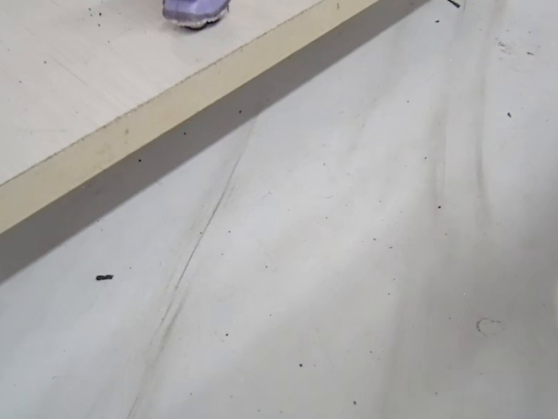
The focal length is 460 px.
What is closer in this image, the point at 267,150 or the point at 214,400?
the point at 214,400

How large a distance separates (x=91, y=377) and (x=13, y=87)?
0.118 metres

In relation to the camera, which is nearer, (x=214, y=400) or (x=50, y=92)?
(x=214, y=400)

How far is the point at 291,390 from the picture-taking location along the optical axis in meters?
0.169

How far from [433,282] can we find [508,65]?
0.560ft

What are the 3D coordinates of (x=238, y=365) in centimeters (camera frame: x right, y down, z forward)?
(-1.6, 5.8, 17.7)

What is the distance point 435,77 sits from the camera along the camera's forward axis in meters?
0.299

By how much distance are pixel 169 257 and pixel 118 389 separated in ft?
0.205

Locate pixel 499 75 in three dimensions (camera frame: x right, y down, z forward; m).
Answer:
(0.135, -0.075, 0.296)

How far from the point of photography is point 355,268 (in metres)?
0.205

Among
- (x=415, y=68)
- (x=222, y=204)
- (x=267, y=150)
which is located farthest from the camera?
(x=415, y=68)

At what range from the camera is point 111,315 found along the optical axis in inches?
7.71

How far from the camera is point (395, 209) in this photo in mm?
228

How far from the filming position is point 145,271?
21.1cm

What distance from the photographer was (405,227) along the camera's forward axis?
0.719 ft

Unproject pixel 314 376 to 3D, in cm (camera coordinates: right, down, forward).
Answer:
(1.3, 6.0, 17.2)

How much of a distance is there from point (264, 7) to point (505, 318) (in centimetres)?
16.8

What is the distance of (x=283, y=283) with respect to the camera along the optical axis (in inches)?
7.97

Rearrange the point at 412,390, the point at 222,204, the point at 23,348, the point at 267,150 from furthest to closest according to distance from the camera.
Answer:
the point at 267,150 → the point at 222,204 → the point at 23,348 → the point at 412,390

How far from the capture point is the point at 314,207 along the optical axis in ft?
0.761

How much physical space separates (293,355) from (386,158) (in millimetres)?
120

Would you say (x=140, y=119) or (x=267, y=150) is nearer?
(x=140, y=119)

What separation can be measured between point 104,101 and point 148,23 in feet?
0.191
